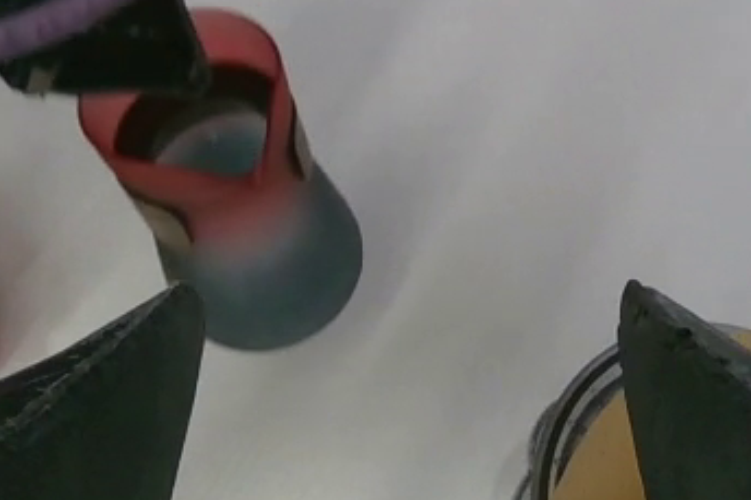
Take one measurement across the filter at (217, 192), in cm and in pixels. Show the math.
Physical span ≈ 6.5 cm
Endpoints: (153, 230), (306, 141)
Span in pixels = √((306 - 153)² + (230 - 141)²) = 177 px
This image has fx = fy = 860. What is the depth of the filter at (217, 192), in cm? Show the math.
Depth = focal length × physical span / span in pixels = 860 × 6.5 / 177 = 31.6 cm
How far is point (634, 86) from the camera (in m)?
0.525
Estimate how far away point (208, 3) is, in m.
0.531
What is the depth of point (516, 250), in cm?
48.2
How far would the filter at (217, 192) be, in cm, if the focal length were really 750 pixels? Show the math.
Depth = focal length × physical span / span in pixels = 750 × 6.5 / 177 = 27.5 cm
